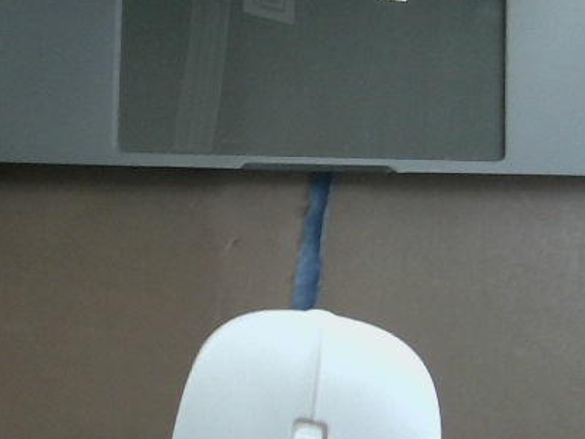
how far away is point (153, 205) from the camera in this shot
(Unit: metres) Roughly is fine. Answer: about 0.23 m
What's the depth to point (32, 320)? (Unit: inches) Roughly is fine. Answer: about 9 in
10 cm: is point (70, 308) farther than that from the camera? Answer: yes
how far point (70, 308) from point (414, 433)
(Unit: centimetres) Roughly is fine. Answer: about 14 cm
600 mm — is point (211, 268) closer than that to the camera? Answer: yes
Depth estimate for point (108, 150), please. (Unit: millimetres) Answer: about 215 mm
